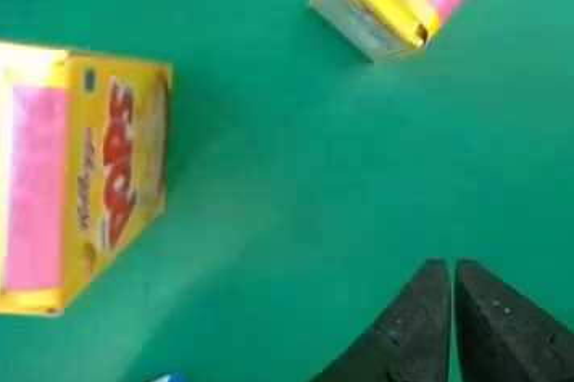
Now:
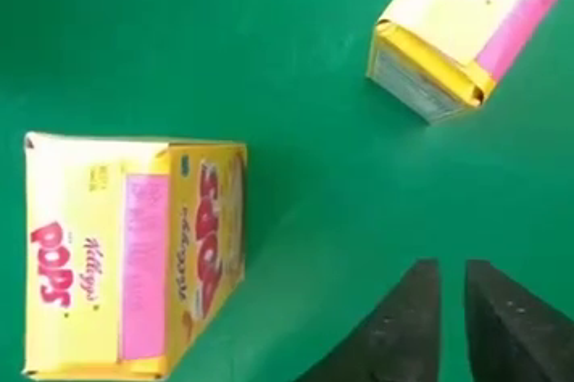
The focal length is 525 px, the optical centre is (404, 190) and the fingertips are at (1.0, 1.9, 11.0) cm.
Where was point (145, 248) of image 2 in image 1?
[37, 169]
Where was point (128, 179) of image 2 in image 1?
[16, 90]
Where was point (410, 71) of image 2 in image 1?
out of view
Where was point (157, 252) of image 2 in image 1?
[52, 175]
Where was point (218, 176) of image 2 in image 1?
[134, 97]
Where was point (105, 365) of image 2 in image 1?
out of view
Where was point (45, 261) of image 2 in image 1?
out of view
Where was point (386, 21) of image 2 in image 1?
out of view
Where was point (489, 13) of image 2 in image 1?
out of view
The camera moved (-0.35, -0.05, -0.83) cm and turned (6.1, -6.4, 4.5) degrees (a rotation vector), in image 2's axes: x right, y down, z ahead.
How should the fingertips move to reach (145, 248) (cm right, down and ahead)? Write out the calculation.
Same point in image 1: (37, 169)
Lens distortion: small, but the shift is too small to rely on once the turn is undone
Estimated depth: about 14.9 cm
Right of the camera = (x - centre x) * depth / focal length = (145 - 404) * 14.9 / 525 = -7.4 cm
Down from the camera = (y - centre y) * depth / focal length = (248 - 190) * 14.9 / 525 = 1.6 cm
Offset = (right, down, depth) - fingertips = (-7.4, 1.6, 14.9) - (1.0, 1.9, 11.0) = (-8.4, -0.3, 3.9) cm
If I closed now, would that point be between the fingertips? no
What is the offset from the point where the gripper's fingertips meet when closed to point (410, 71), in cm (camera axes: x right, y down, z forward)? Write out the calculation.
Same point in image 1: out of view, so can't triangulate
Estimated depth: about 16.9 cm
Right of the camera = (x - centre x) * depth / focal length = (410 - 404) * 16.9 / 525 = 0.2 cm
Down from the camera = (y - centre y) * depth / focal length = (71 - 190) * 16.9 / 525 = -3.8 cm
Offset = (right, down, depth) - fingertips = (0.2, -3.8, 16.9) - (1.0, 1.9, 11.0) = (-0.8, -5.7, 5.9) cm
If I closed now, would that point be between the fingertips? no
